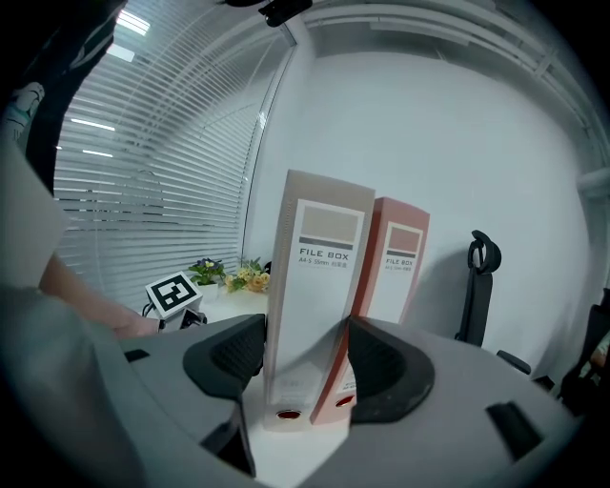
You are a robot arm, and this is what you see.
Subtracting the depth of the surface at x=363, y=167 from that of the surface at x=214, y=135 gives -285 millimetres.
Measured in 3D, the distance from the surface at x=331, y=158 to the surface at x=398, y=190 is 417 millimetres.
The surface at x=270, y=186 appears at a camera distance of 721 millimetres.
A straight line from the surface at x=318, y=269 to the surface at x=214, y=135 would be 655 millimetres long.
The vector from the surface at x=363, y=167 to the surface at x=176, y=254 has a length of 932 millimetres.
